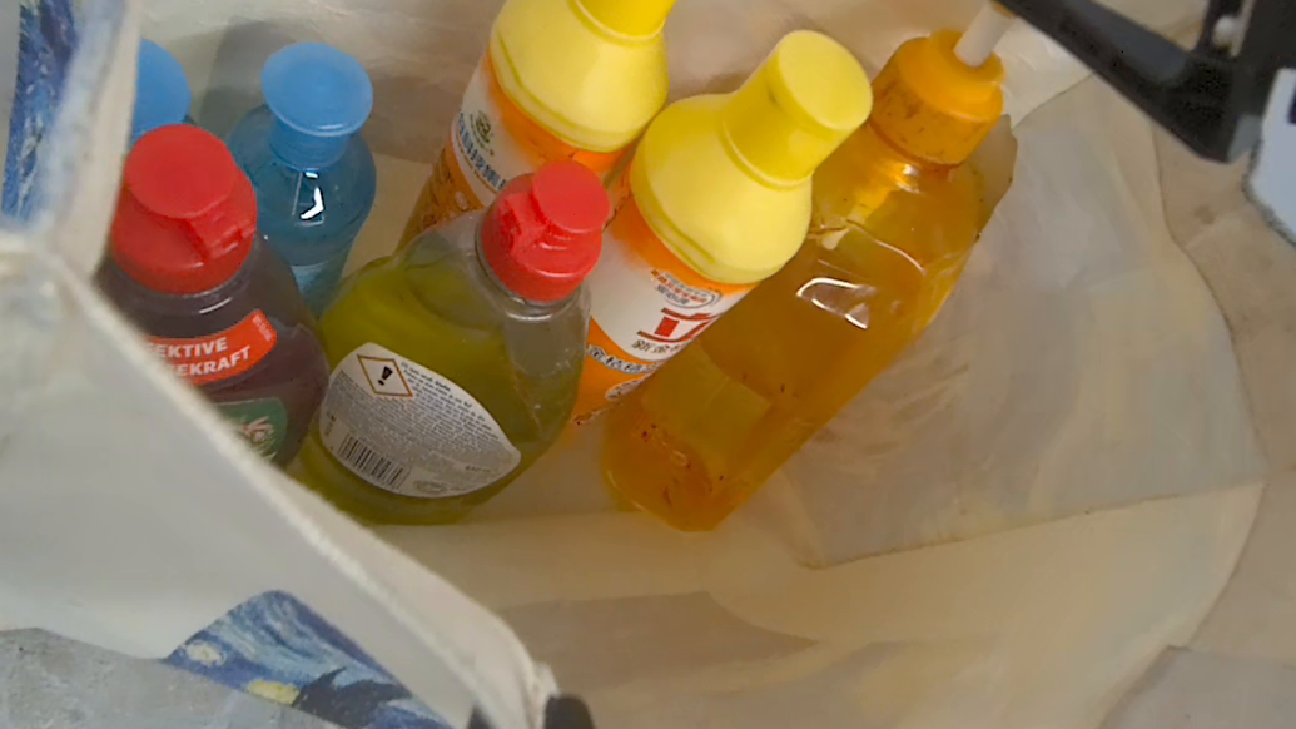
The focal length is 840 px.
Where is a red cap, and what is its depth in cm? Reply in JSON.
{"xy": [545, 218], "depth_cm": 20.5}
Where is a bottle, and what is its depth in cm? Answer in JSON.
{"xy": [570, 77], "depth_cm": 23.0}
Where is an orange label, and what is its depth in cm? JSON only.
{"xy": [654, 301], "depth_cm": 25.2}
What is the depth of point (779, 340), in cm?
28.0
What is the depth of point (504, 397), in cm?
26.0
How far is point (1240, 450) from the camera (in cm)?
22.6
